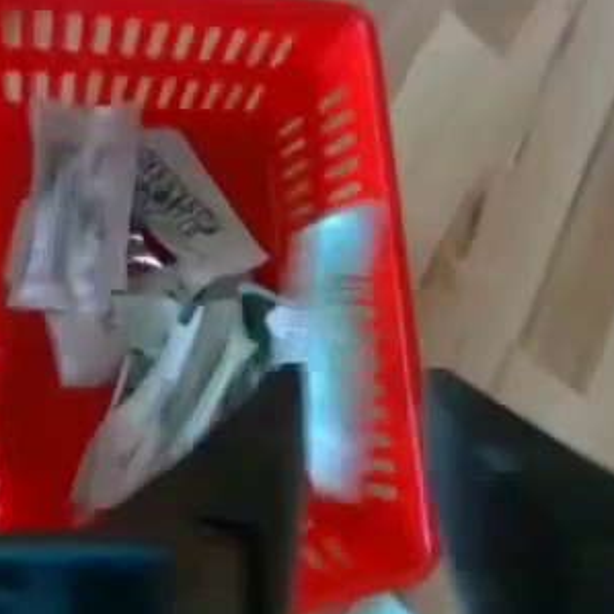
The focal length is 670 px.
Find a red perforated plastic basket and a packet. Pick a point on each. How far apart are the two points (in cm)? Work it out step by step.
Red perforated plastic basket: pixel (247, 66), depth: about 19.2 cm
Packet: pixel (181, 208), depth: about 20.1 cm
Offset in the image plane: about 4.5 cm
Depth offset = 20.1 - 19.2 = 0.9 cm
Straight-line distance = sqrt(offset in the image plane^2 + depth offset^2) = sqrt(4.5^2 + 0.9^2) = 4.6 cm
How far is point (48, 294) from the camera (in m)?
0.189
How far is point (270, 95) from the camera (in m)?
0.206
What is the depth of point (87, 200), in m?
0.191
